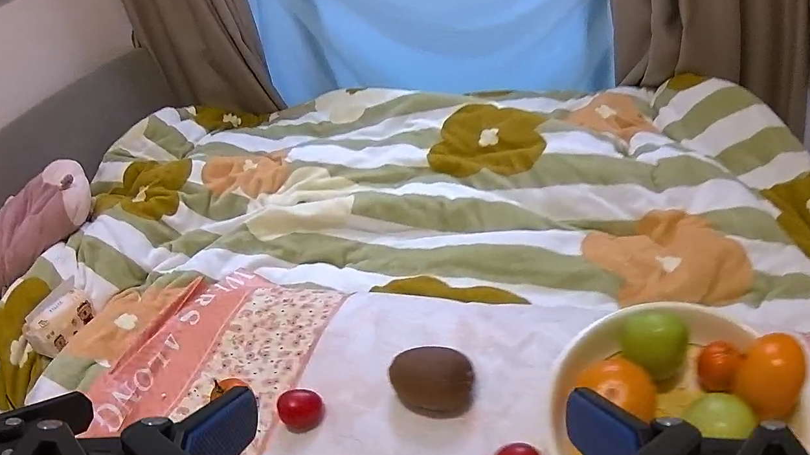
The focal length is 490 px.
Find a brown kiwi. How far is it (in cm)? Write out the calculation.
Pixel: (431, 382)
Edge pixels: (390, 382), (474, 382)
Size in pixels = 474 − 390 = 84 px
Actual size ≈ 6.3 cm
Depth = focal length × actual size ÷ size in pixels = 490 × 6.3 ÷ 84 = 36.8 cm
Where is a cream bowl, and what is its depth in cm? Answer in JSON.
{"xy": [573, 362], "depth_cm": 33.4}
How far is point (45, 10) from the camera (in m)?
1.020
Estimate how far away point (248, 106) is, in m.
1.550
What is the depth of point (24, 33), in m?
0.965
